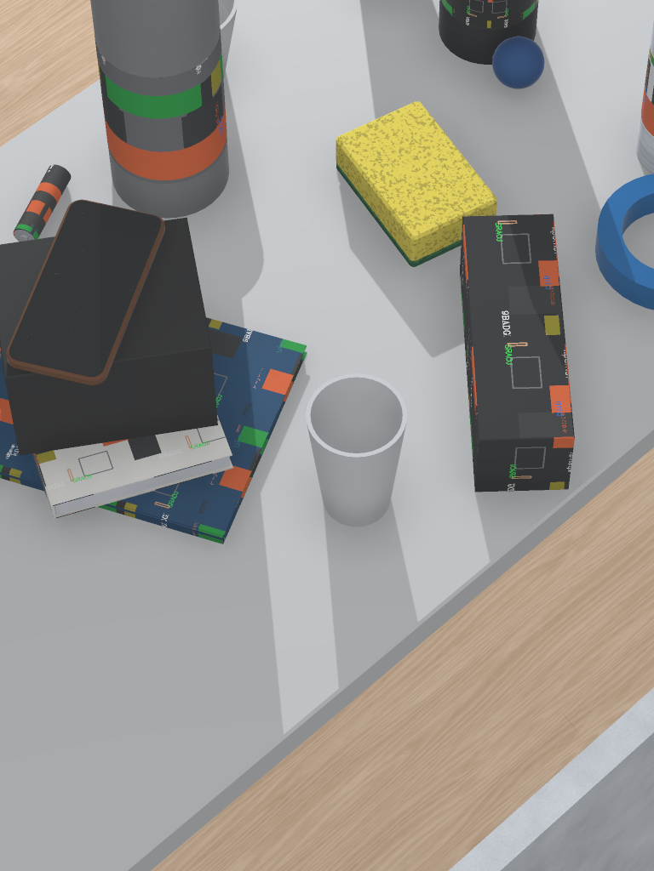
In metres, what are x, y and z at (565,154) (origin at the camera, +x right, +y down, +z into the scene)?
(0.179, -0.212, 1.983)

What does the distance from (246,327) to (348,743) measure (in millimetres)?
667

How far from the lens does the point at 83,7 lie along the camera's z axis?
2.969 metres

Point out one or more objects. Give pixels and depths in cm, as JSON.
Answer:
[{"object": "sponge", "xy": [413, 181], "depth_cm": 192.5}, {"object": "phone", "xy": [86, 293], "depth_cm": 175.6}]

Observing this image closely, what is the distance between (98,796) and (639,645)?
92.8 cm

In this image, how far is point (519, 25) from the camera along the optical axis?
2007mm

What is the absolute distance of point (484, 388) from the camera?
1.785 m

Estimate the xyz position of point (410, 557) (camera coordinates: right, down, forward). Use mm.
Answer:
(56, 83, 1787)

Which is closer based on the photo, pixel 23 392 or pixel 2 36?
pixel 23 392

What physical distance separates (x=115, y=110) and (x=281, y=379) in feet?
0.741

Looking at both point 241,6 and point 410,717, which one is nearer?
point 241,6

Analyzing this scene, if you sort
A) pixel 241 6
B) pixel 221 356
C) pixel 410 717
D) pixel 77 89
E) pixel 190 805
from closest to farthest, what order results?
pixel 190 805 < pixel 221 356 < pixel 241 6 < pixel 410 717 < pixel 77 89

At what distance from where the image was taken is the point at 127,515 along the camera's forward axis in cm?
180.7

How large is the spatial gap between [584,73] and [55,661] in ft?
2.089

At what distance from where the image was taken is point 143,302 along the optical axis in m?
1.761

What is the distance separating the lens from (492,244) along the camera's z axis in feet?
6.083

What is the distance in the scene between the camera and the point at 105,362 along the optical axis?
1724 millimetres

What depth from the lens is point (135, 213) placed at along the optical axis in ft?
5.882
